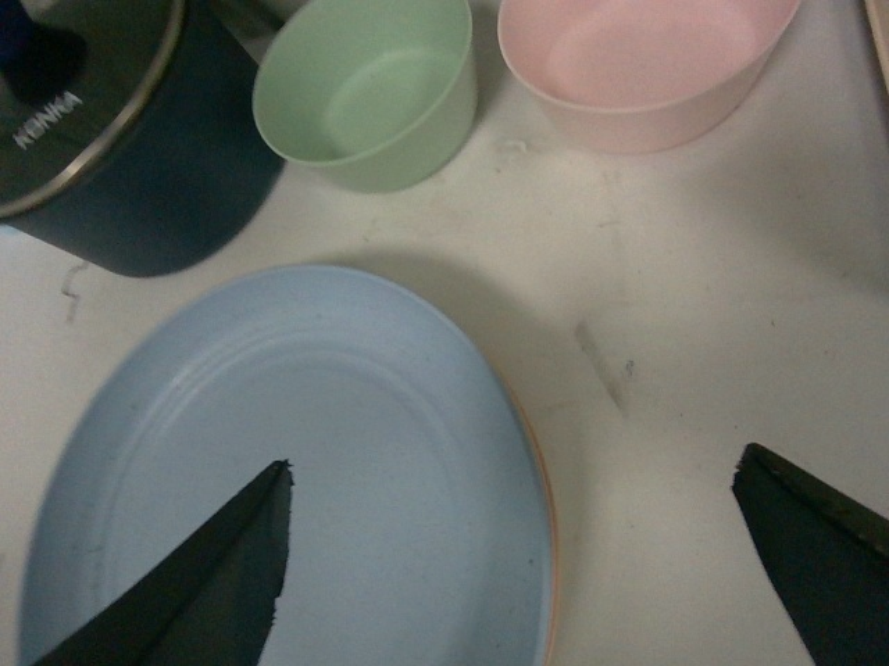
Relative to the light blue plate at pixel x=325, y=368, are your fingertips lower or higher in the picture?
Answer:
Lower
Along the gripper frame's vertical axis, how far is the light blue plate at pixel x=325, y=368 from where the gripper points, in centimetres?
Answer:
Down 7.3 centimeters
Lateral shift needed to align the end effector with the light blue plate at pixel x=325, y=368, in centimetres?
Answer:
Left 6.5 centimeters
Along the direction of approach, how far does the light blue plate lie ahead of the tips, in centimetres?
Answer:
Roughly 14.3 centimeters
